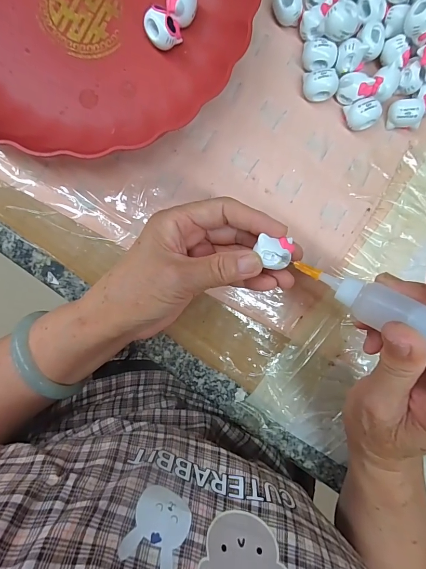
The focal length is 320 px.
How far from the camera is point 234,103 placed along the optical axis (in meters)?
0.256

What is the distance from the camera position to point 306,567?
18.0cm

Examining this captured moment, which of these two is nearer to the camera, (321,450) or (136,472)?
(136,472)

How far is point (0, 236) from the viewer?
0.825ft

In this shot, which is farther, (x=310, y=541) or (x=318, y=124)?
(x=318, y=124)

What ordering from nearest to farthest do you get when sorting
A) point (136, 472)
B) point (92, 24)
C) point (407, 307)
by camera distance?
point (407, 307) → point (136, 472) → point (92, 24)

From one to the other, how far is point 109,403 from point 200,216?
0.200m

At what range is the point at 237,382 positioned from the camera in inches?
10.81

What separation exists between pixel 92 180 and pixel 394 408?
9.99 inches

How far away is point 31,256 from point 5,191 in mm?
52

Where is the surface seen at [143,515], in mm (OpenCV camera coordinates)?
(-38, 124, 171)

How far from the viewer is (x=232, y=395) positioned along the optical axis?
0.276m

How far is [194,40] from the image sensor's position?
0.249 metres

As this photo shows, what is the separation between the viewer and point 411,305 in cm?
15.7

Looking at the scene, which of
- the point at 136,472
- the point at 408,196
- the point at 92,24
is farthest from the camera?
the point at 408,196

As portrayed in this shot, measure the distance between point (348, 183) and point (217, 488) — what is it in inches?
9.85

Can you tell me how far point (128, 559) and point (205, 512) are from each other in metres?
0.048

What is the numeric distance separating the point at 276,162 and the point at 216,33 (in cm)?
10.8

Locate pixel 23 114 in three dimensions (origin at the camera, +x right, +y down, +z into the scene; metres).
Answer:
(-0.140, -0.126, 0.235)

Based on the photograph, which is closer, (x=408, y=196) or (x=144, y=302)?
(x=144, y=302)

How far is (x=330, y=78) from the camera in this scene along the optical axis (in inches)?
9.66

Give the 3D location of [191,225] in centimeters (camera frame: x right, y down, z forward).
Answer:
(-1.4, -3.8, 20.7)

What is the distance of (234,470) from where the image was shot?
0.697 ft
